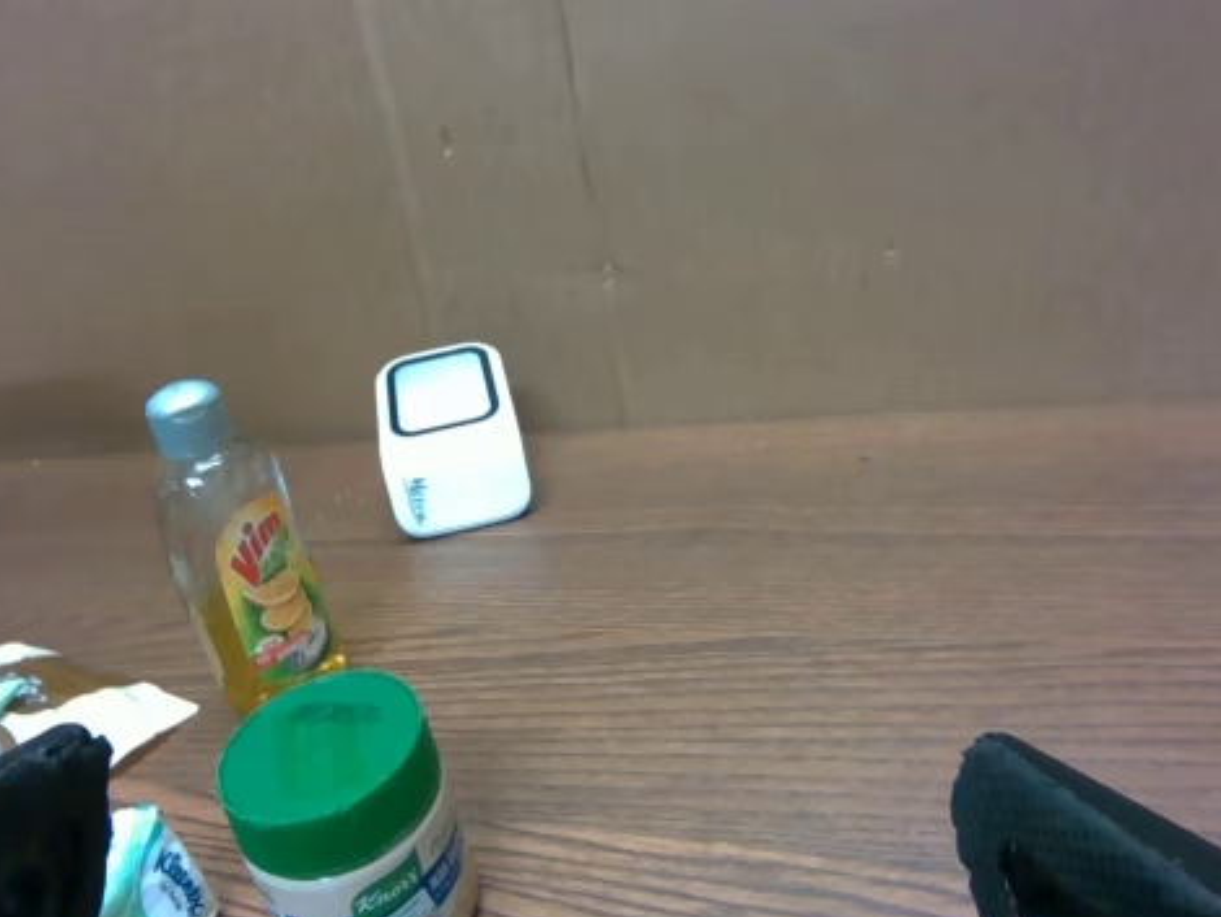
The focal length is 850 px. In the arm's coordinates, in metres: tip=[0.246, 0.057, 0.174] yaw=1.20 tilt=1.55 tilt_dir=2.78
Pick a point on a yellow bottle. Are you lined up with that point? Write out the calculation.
Yellow bottle: pixel (245, 580)
Going straight down, the gripper lands: below the picture
Gap right in the picture ≈ -0.159 m
Gap up in the picture ≈ 0.242 m
Picture right, in the arm's axes = (cos(yaw), sin(yaw)) = (cos(1.20), sin(1.20)) = (0.362, 0.932)
Picture up, in the arm's axes = (-sin(yaw), cos(yaw)) = (-0.932, 0.362)
Move = gap right * picture right + gap up * picture up = -0.159 * (0.362, 0.932) + 0.242 * (-0.932, 0.362) = (-0.283, -0.061) m
New position = tip + move = (0.246, 0.057) + (-0.283, -0.061) = (-0.037, -0.004) m
Distance to move = sqrt((-0.283)^2 + (-0.061)^2) = 0.289 m
Lined up (within 0.02 m)? 0.289 >= 0.02, so no
